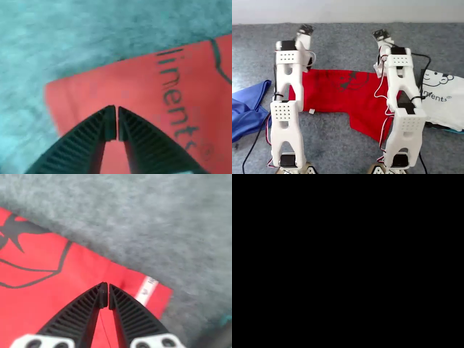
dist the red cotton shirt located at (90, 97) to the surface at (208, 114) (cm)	8.3
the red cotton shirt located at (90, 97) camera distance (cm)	16.0
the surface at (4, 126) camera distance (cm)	17.8
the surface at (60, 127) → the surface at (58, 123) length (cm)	0.3
